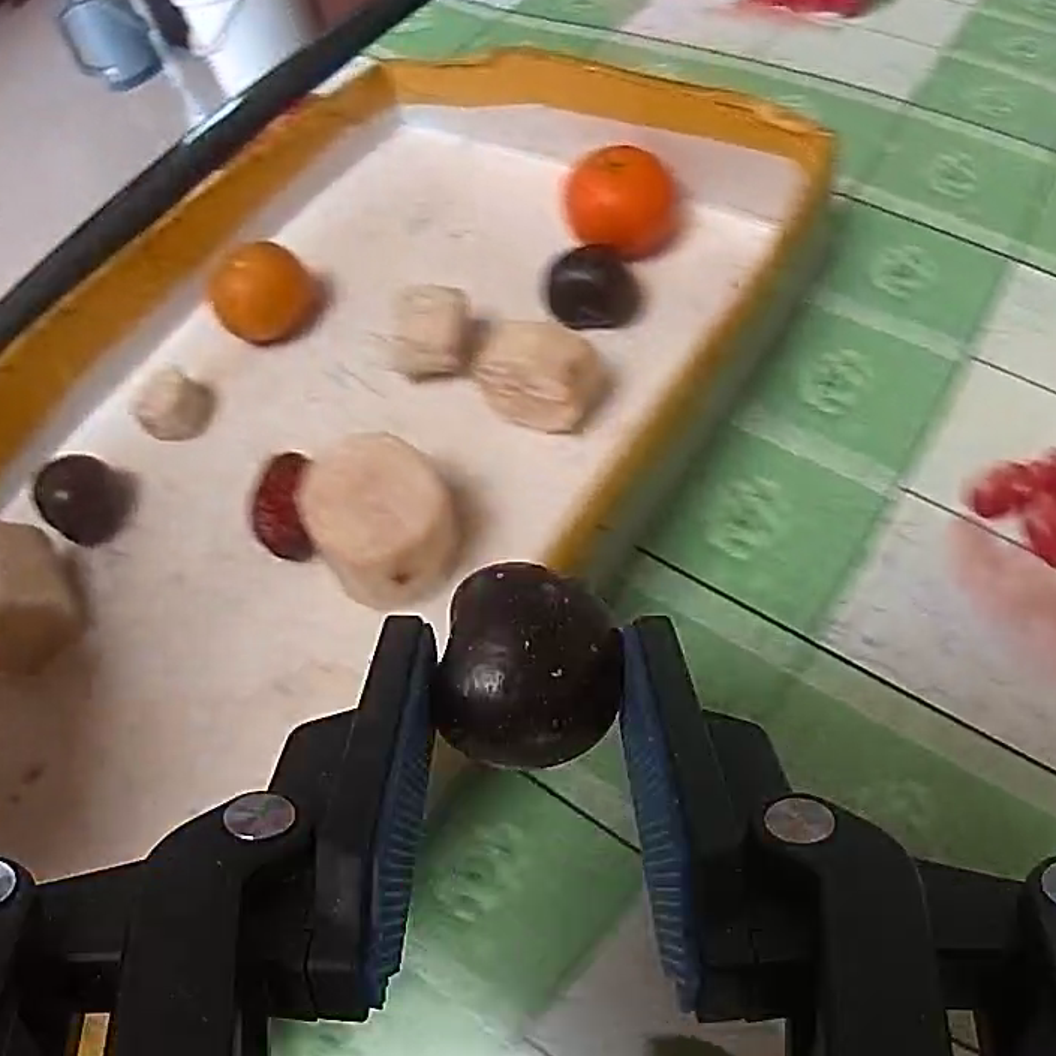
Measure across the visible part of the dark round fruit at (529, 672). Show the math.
Real size ≈ 2.6 cm
Opposite edges: (509, 768), (552, 571)
Size in the image = sqrt((552 - 509)^2 + (768 - 571)^2) = 202 px
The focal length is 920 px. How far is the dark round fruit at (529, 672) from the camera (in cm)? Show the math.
Distance from the camera = focal length * real size / size in the image = 920 * 2.6 / 202 = 11.8 cm
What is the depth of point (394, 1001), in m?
0.160
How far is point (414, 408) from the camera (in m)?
0.260
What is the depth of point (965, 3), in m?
0.342
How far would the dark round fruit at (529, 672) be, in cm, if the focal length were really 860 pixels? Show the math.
Distance from the camera = focal length * real size / size in the image = 860 * 2.6 / 202 = 11.1 cm
